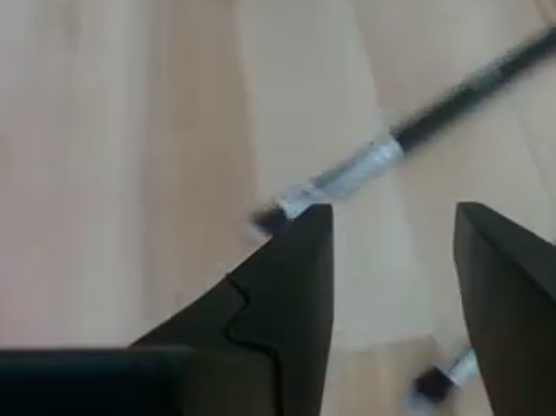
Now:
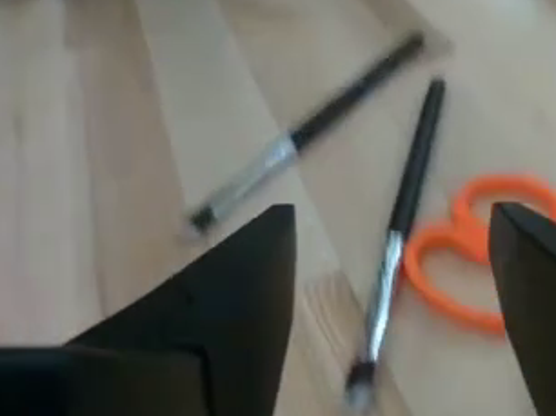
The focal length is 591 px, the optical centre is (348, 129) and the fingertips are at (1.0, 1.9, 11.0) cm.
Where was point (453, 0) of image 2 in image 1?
out of view
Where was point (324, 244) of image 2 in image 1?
[421, 296]
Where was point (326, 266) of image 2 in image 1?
[420, 329]
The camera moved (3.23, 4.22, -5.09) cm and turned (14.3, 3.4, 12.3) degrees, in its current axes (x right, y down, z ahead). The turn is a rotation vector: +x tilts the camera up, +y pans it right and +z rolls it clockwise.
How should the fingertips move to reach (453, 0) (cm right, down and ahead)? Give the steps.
Same point in image 1: out of view, so can't triangulate
Depth by eye: about 28.9 cm
Right of the camera = (x - centre x) * depth / focal length = (453 - 348) * 28.9 / 591 = 5.1 cm
Down from the camera = (y - centre y) * depth / focal length = (0 - 129) * 28.9 / 591 = -6.3 cm
From the fingertips = (right, down, depth) - fingertips = (5.1, -6.3, 28.9) - (1.0, 1.9, 11.0) = (4.1, -8.2, 17.9) cm
If I closed now, would that point be between the fingertips? no
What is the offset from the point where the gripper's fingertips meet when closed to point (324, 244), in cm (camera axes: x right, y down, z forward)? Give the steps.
Same point in image 1: (421, 296)
Lens distortion: small
Without the rotation = (421, 296) rotated by (-14.3, -3.4, -12.3) degrees = (446, 449)
Disparity in y = 449 - 244 = 205 px
Pixels from centre = 449 - 129 = 320 px
Depth = (focal length * move down - pixels from centre * move ahead) / disparity = (591 * 4.22 - 320 * (-5.09)) / 205 = (2494.02 - (-1628.8)) / 205 = 4122.82 / 205 = 20.1 cm
Right of the camera = (x - centre x) * depth / focal length = (324 - 348) * 20.1 / 591 = -0.8 cm
Down from the camera = (y - centre y) * depth / focal length = (244 - 129) * 20.1 / 591 = 3.9 cm
From the fingertips = (right, down, depth) - fingertips = (-0.8, 3.9, 20.1) - (1.0, 1.9, 11.0) = (-1.8, 2.0, 9.1) cm
If I closed now, would that point be between the fingertips? no
